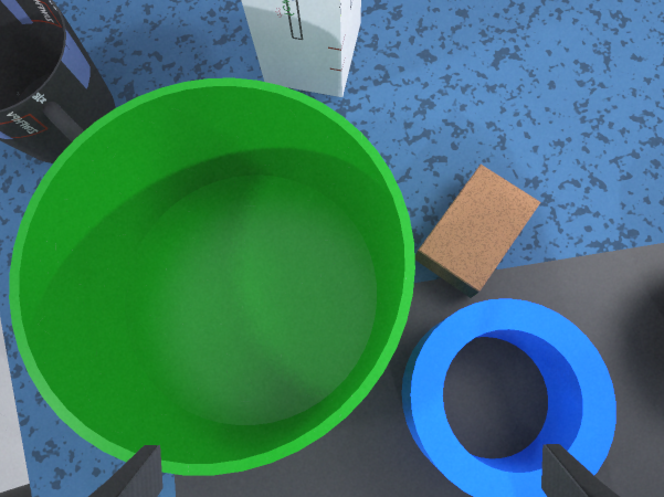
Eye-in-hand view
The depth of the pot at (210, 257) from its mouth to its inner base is 10 cm.
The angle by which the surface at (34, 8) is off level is 85°.
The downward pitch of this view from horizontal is 75°.
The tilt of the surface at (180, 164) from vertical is 6°.
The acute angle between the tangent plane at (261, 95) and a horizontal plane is 89°.
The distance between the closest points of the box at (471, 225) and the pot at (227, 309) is 2 cm.
